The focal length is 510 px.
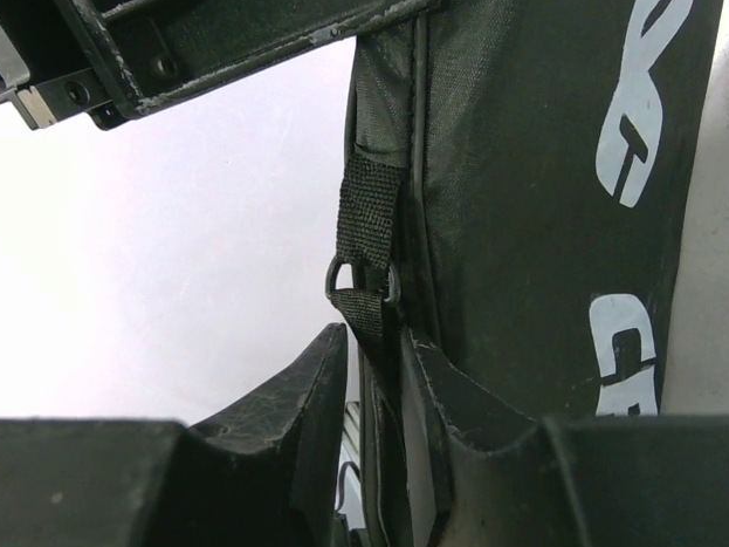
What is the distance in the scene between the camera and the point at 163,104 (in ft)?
0.441

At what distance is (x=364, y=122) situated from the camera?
13.3 cm

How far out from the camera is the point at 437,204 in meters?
0.136

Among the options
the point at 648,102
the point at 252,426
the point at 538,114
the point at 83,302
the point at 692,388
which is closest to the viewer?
the point at 252,426

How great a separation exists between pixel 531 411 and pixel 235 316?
55.1 cm

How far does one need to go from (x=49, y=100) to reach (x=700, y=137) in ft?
0.956

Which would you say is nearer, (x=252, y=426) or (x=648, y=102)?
(x=252, y=426)

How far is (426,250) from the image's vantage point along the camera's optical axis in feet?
0.455

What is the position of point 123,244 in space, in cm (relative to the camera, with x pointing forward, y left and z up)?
(61.7, 28.9, 3.5)

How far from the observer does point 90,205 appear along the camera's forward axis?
1.975 ft

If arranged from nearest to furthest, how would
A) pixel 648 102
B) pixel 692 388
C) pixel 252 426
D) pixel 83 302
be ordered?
1. pixel 252 426
2. pixel 648 102
3. pixel 692 388
4. pixel 83 302

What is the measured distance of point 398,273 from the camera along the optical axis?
14.2 centimetres

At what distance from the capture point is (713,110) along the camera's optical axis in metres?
0.257

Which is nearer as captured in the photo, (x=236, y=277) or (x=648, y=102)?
(x=648, y=102)

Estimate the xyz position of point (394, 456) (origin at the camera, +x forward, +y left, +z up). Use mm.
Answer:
(154, -9, -55)

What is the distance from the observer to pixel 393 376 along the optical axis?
0.147 meters

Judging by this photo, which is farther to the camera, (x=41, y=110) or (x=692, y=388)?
(x=692, y=388)

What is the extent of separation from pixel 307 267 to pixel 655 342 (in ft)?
1.678

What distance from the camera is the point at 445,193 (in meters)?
0.135

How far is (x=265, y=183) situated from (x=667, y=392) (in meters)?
0.515

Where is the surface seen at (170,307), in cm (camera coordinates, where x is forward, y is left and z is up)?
(64.8, 24.5, -4.3)

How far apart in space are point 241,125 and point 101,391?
379mm

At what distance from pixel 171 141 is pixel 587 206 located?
1.793 ft
